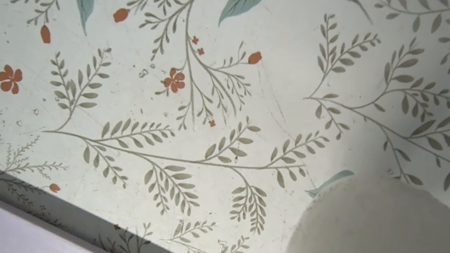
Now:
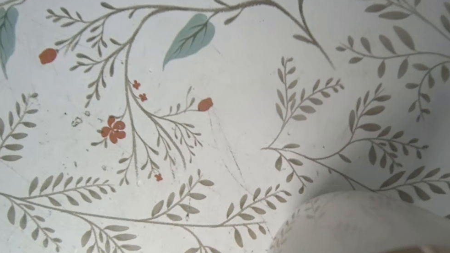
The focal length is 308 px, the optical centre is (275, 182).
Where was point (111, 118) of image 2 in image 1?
[172, 70]
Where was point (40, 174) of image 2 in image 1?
[111, 119]
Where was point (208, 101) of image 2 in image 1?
[258, 55]
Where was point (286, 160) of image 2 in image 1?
[326, 109]
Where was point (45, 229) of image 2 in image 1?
[114, 168]
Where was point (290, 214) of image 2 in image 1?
[327, 158]
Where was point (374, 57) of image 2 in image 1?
[410, 13]
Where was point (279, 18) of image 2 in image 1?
out of view
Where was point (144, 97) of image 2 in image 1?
[201, 51]
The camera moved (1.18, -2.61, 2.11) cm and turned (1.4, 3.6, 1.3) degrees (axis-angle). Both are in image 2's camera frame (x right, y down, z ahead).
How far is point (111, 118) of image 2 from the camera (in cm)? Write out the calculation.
Match in image 1: (172, 70)
Lens distortion: small, but non-square pixels can throw off triangulation
Depth by eye ≈ 16.4 cm
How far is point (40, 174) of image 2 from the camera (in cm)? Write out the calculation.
Match in image 1: (111, 119)
Lens distortion: small
With the camera's turn undone = (111, 119) rotated by (-1.4, -3.6, -1.3) degrees = (85, 129)
Parallax in x = 85 - 40 = 45 px
Pixels from centre = 85 - 275 = -190 px
Depth = (focal length * move right - pixels from centre * move ahead) / parallax = (308 * 1.18 - (-190) * 2.11) / 45 = (363.44 - (-400.9)) / 45 = 764.34 / 45 = 17.0 cm
